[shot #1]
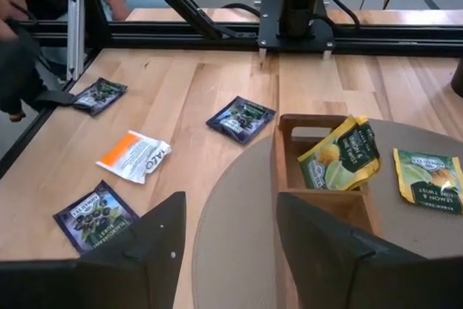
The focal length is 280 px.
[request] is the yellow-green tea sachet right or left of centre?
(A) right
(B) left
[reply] A
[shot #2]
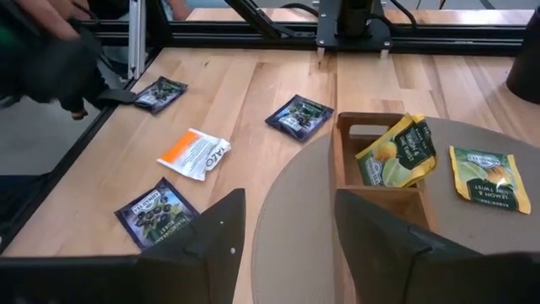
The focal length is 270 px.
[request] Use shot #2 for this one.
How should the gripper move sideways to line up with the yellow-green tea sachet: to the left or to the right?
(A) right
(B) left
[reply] A
